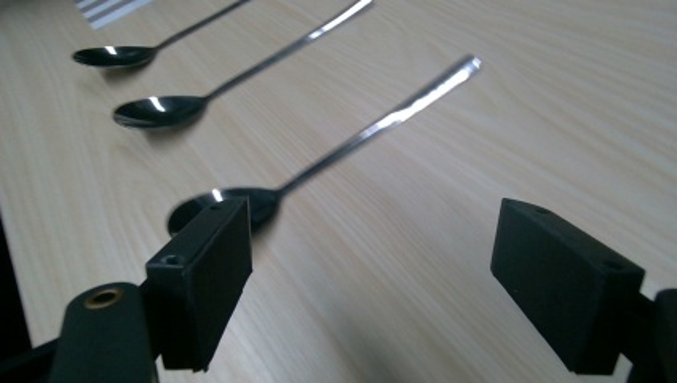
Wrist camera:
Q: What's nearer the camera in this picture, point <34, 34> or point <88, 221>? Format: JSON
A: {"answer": "point <88, 221>"}
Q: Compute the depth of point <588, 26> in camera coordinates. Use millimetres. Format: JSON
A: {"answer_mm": 200}
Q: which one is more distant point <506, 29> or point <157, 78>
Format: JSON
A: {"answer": "point <157, 78>"}
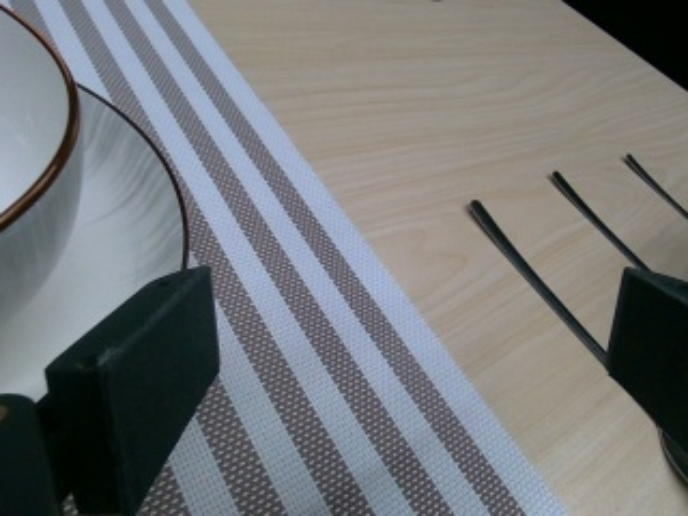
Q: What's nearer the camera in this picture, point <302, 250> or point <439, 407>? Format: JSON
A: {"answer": "point <439, 407>"}
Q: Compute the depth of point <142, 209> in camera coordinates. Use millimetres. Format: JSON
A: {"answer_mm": 163}
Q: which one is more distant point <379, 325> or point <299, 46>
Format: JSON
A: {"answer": "point <299, 46>"}
